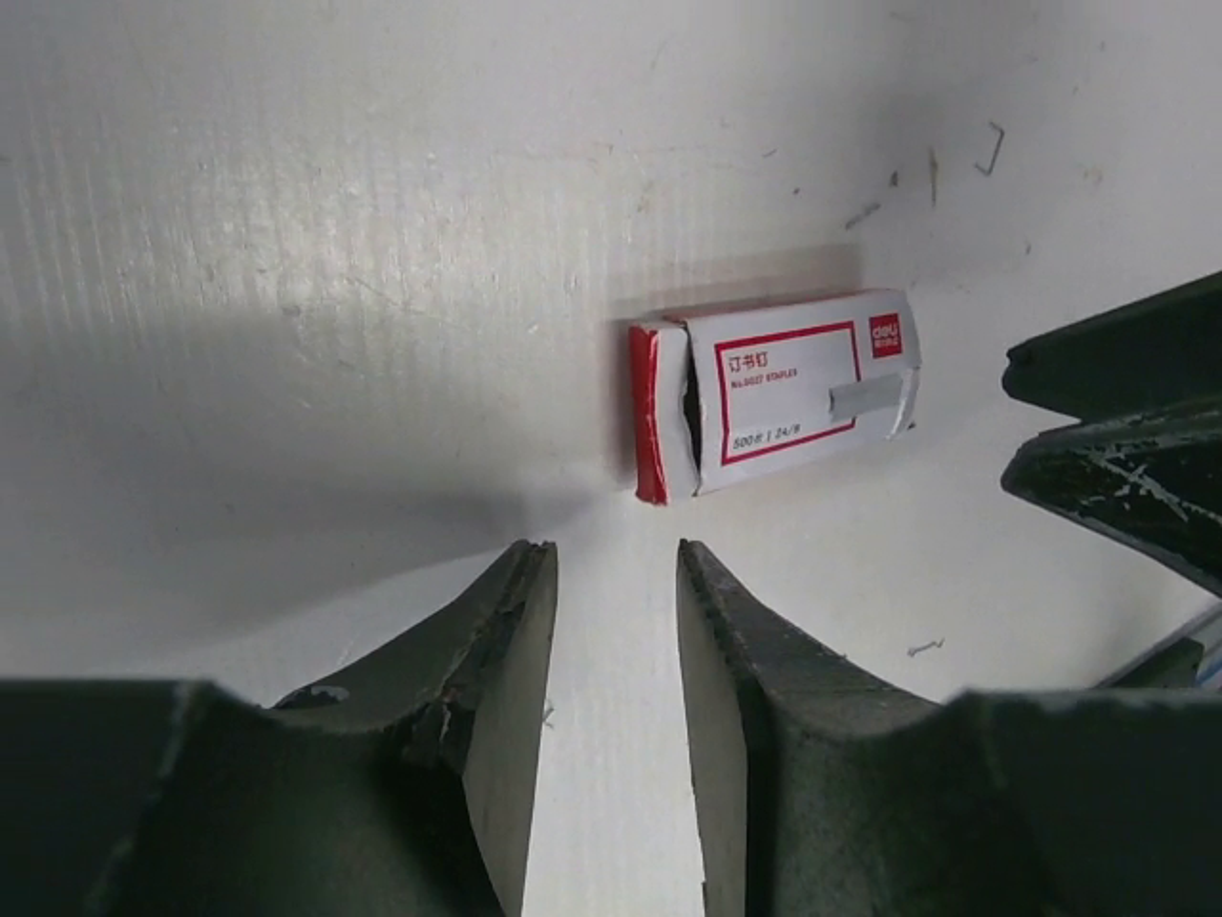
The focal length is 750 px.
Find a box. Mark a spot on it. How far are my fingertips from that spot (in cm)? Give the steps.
Where the fingertips would meet: pixel (612, 557), depth ≈ 14.9 cm
Box: pixel (745, 392), depth ≈ 16.1 cm
Forward = object depth - fingertip depth = 16.1 - 14.9 = 1.2 cm
Right of the fingertips ≈ 2.9 cm
Down from the fingertips ≈ -3.4 cm
Distance = √(forward² + right² + down²) = √(1.2² + 2.9² + (-3.4)²) = 4.6 cm
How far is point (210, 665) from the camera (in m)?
0.128
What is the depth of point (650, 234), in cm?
15.4
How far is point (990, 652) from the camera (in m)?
0.293
